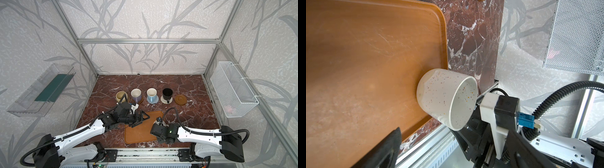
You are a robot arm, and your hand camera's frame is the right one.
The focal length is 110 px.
the white speckled cup @ <440, 96> sideways correction (cm; positive means right) = -1.7
the orange-brown tray @ <361, 48> offset from the jaw tips along pointing direction (cm) = 8.4
remaining end effector advance to the white speckled cup @ <440, 96> (cm) = 7.5
